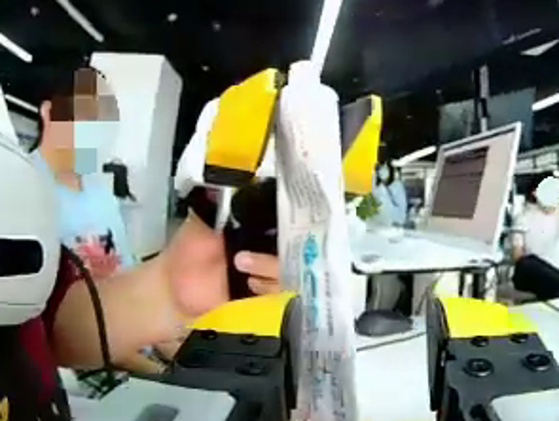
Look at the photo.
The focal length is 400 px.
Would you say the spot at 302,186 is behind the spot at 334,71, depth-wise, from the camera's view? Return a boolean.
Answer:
false
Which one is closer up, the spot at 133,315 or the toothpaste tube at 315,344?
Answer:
the toothpaste tube at 315,344
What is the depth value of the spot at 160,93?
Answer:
434.8 cm
